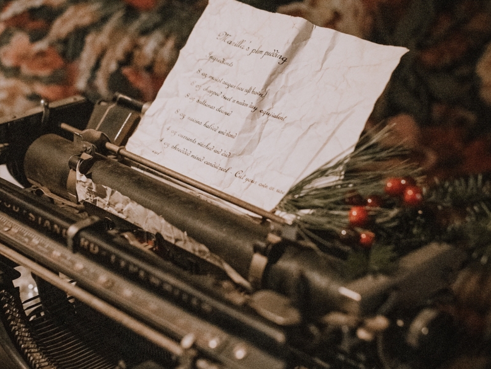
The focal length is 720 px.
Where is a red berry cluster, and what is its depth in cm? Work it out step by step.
Pixel: (376, 201)
Edge pixels: (339, 237), (413, 179)
Span in pixels = √((413 - 339)² + (237 - 179)²) = 94 px
True span ≈ 8.0 cm
Distance from the camera = focal length · true span / span in pixels = 720 · 8.0 / 94 = 61.3 cm
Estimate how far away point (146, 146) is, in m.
0.742
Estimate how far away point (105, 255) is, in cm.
62.3
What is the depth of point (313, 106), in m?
0.682
